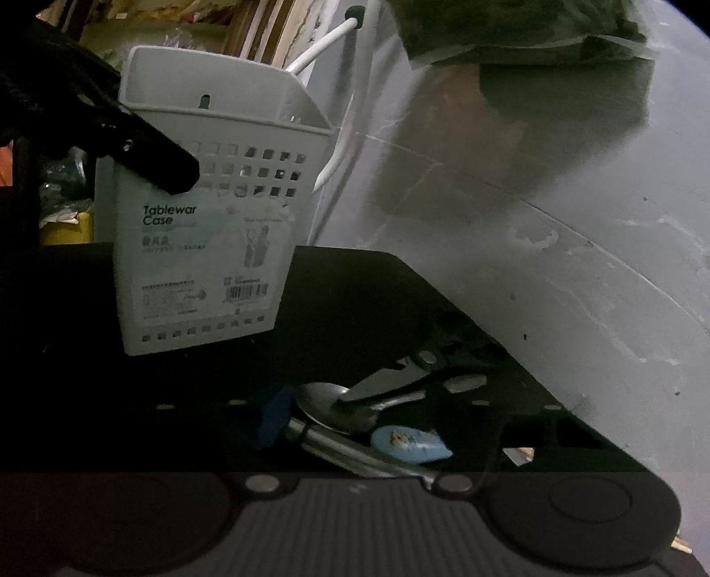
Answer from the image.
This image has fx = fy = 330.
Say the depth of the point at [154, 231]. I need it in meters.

0.129 meters.

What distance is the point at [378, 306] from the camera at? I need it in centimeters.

29.8 centimeters.

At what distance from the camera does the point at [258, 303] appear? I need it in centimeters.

19.8 centimeters.

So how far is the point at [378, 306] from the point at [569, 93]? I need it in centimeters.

29.3 centimeters.

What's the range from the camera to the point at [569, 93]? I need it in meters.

0.223 meters.

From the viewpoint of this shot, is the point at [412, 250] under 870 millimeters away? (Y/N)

Y.

